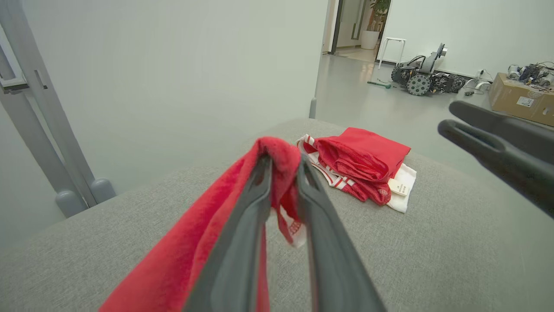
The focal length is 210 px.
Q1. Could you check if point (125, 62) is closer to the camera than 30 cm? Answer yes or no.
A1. No

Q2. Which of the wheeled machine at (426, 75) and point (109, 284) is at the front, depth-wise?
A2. Point (109, 284)

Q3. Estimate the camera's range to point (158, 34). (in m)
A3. 0.486 m

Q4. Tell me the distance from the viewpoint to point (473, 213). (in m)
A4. 0.312 m

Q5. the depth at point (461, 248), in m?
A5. 0.259 m

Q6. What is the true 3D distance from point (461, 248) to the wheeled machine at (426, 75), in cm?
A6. 281.7 cm

